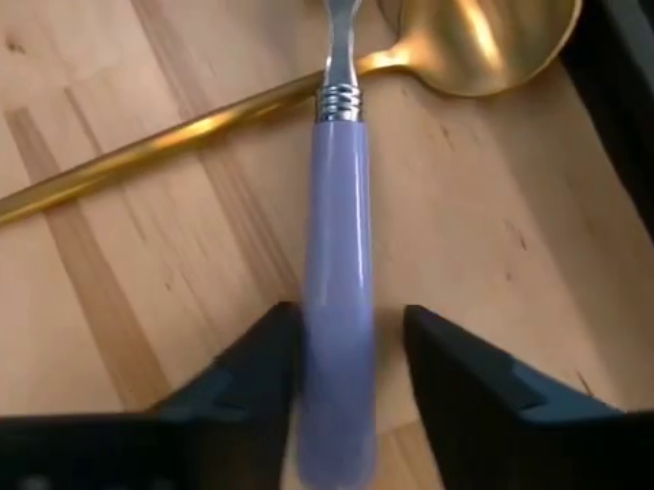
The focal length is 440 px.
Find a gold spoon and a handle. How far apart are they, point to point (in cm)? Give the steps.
Gold spoon: at (476, 45), depth ≈ 10.4 cm
Handle: at (335, 423), depth ≈ 9.4 cm
Offset across the image ≈ 9.2 cm
Depth offset = 10.4 - 9.4 = 1.0 cm
Distance = √(offset across the image² + depth offset²) = √(9.2² + 1.0²) = 9.3 cm
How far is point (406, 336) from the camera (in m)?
0.099
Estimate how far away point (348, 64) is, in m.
0.107
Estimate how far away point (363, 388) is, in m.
0.096
